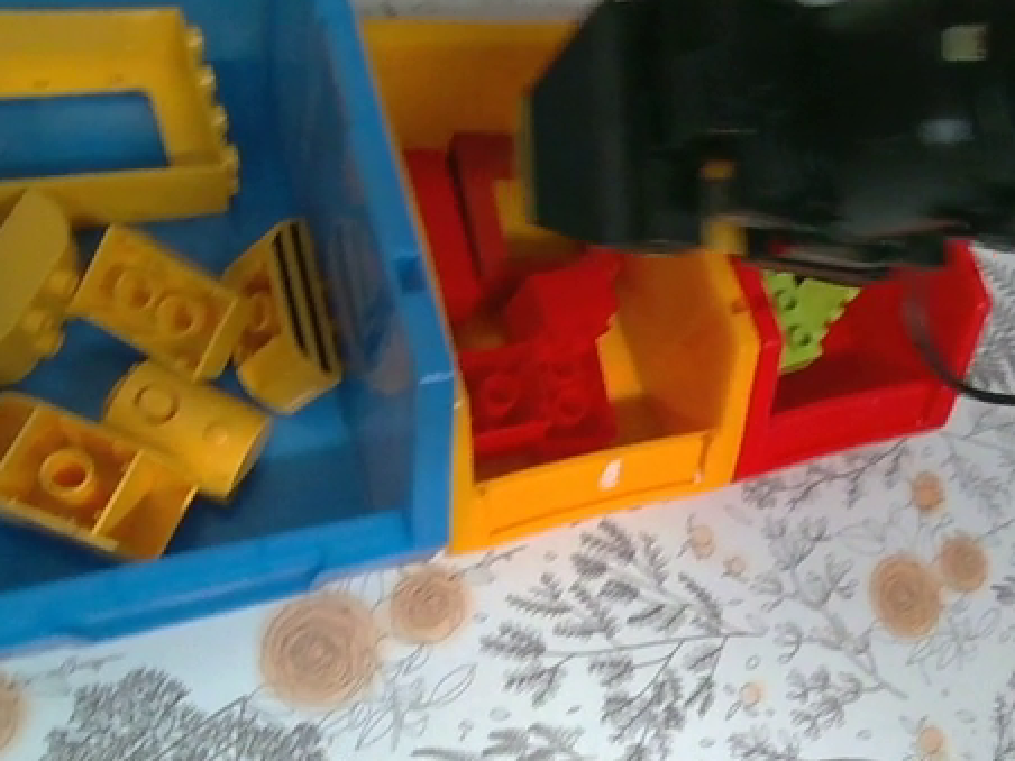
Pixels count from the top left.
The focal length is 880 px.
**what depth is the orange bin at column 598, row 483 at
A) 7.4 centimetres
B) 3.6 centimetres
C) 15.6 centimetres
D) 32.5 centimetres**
D)

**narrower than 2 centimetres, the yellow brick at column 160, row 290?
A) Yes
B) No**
B)

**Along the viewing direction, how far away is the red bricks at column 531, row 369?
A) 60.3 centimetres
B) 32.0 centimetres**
B)

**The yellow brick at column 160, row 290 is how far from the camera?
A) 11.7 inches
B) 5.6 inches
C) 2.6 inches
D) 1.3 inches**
A)

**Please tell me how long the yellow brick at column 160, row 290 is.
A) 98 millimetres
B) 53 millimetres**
B)

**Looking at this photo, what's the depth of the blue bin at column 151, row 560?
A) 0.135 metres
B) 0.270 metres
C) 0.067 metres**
B)

